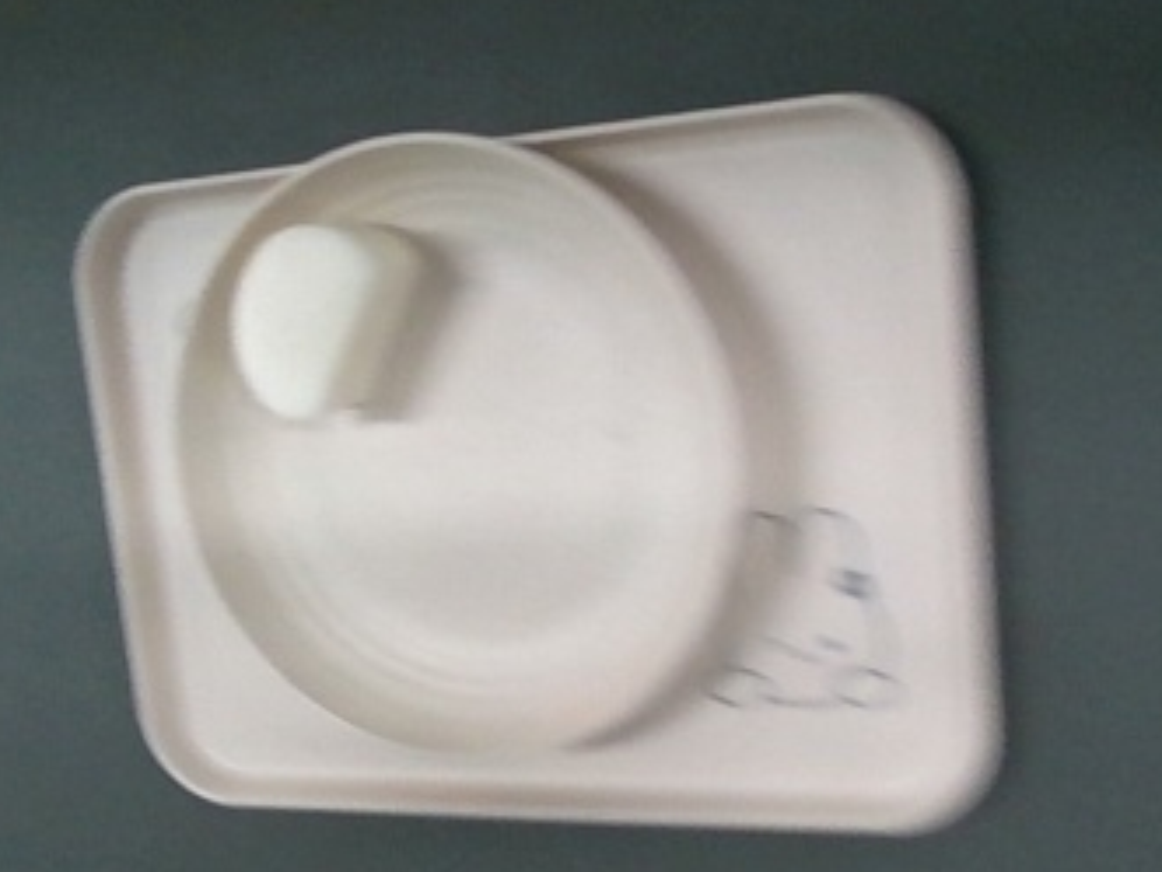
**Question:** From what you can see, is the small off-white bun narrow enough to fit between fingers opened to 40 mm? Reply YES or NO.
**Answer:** NO

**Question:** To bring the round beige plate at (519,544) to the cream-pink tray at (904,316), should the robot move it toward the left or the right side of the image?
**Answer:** Right

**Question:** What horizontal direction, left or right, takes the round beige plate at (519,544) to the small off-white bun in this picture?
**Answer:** Left

